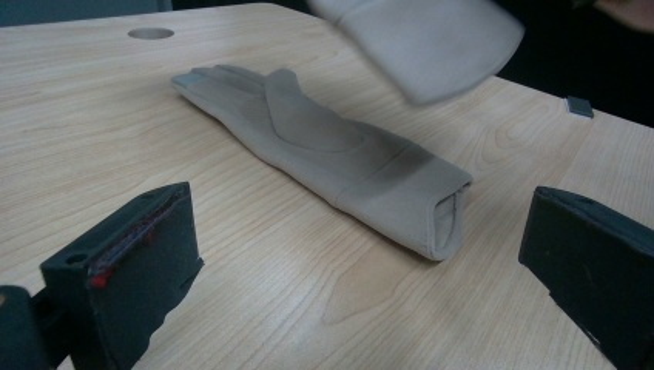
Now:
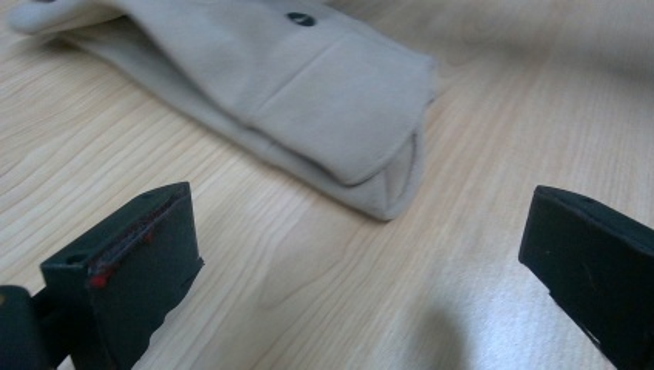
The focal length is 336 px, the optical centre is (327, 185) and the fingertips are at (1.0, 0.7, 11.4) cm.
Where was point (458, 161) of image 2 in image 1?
[492, 235]
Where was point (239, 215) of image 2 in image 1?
[309, 248]
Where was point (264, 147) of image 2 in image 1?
[337, 193]
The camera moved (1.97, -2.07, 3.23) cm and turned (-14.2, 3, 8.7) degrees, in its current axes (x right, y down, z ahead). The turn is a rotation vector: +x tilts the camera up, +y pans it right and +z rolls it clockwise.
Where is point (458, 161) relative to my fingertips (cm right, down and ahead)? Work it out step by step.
Match in image 1: (492, 235)
Lens distortion: small
Without the rotation = (492, 235) rotated by (14.2, -3, -8.7) degrees = (470, 128)
Disparity in y = 128 - 161 = -33 px
Pixels from centre = 128 - 185 = -57 px
Depth = (focal length * move down - pixels from centre * move ahead) / disparity = (336 * (-2.07) - (-57) * 3.23) / (-33) = (-695.52 - (-184.11)) / (-33) = -511.41 / (-33) = 15.5 cm
Right of the camera = (x - centre x) * depth / focal length = (458 - 327) * 15.5 / 336 = 6.0 cm
Down from the camera = (y - centre y) * depth / focal length = (161 - 185) * 15.5 / 336 = -1.1 cm
From the fingertips = (right, down, depth) - fingertips = (6.0, -1.1, 15.5) - (1.0, 0.7, 11.4) = (5.0, -1.8, 4.1) cm
Would the fingertips close on that exact spot? no
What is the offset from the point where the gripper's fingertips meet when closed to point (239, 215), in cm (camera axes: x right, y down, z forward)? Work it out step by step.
Match in image 1: (309, 248)
Lens distortion: small
Without the rotation = (309, 248) rotated by (14.2, -3, -8.7) degrees = (295, 168)
Disparity in x = 295 - 239 = 56 px
Pixels from centre = 295 - 327 = -32 px
Depth = (focal length * move right - pixels from centre * move ahead) / disparity = (336 * 1.97 - (-32) * 3.23) / 56 = (661.92 - (-103.36)) / 56 = 765.28 / 56 = 13.7 cm
Right of the camera = (x - centre x) * depth / focal length = (239 - 327) * 13.7 / 336 = -3.6 cm
Down from the camera = (y - centre y) * depth / focal length = (215 - 185) * 13.7 / 336 = 1.2 cm
From the fingertips = (right, down, depth) - fingertips = (-3.6, 1.2, 13.7) - (1.0, 0.7, 11.4) = (-4.6, 0.5, 2.3) cm
Would the fingertips close on that exact spot? no
